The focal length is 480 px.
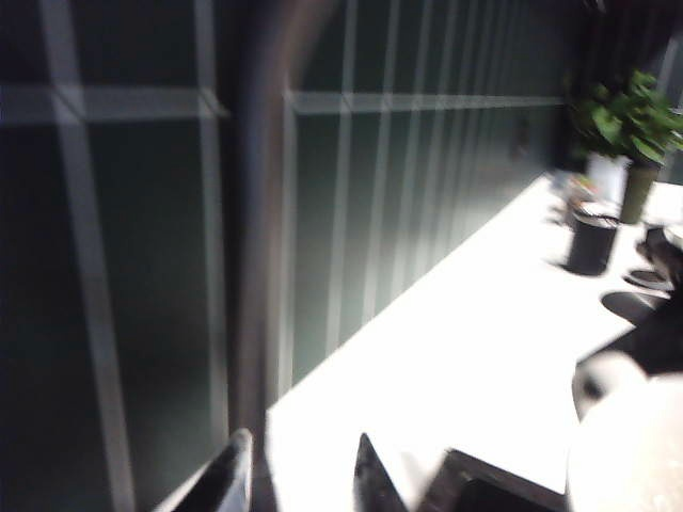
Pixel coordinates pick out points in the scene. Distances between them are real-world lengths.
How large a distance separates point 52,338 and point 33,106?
10.0 centimetres

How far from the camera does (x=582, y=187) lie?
1263 mm

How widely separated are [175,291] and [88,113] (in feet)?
0.353

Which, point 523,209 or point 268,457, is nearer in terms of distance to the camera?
point 268,457

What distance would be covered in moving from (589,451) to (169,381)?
8.87 inches

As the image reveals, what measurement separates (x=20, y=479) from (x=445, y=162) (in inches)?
22.27

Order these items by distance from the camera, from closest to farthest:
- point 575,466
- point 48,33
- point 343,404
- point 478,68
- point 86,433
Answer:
point 575,466, point 48,33, point 86,433, point 343,404, point 478,68

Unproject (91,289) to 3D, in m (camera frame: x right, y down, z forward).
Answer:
(-0.121, 0.015, 0.228)

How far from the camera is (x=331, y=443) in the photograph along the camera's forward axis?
453 mm

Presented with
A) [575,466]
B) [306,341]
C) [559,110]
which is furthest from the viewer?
[559,110]

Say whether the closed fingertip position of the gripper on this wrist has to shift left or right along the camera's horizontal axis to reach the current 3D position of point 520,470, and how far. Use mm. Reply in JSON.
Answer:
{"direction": "right", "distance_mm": 162}

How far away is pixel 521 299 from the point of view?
2.608ft

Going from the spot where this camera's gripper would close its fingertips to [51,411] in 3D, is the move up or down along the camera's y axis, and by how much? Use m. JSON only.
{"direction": "down", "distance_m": 0.033}

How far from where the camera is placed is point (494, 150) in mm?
886

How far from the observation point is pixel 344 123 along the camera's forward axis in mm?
398

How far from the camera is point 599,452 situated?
6.07 inches

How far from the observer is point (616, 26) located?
4.959ft

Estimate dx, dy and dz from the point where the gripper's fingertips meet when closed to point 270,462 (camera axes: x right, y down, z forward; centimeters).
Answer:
(-3.0, 6.1, 14.0)

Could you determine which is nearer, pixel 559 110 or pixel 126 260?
pixel 126 260

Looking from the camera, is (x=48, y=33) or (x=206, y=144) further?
(x=206, y=144)

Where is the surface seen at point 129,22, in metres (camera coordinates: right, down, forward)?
(-0.097, -0.103, 0.214)

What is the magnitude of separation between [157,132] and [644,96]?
5.439 feet

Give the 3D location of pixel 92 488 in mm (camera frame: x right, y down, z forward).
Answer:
(-135, 120, 253)

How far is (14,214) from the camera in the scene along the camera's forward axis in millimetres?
191

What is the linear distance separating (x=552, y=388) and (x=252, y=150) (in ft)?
1.668

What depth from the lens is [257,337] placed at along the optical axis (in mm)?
205

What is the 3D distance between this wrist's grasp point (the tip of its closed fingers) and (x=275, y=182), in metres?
0.115
